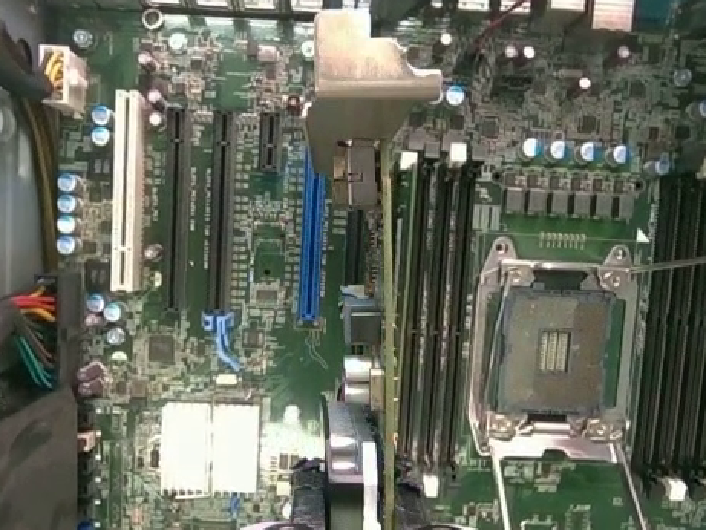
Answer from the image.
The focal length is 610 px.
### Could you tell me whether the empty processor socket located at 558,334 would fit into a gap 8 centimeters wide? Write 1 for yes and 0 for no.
1

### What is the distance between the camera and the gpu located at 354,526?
About 12.9 centimeters

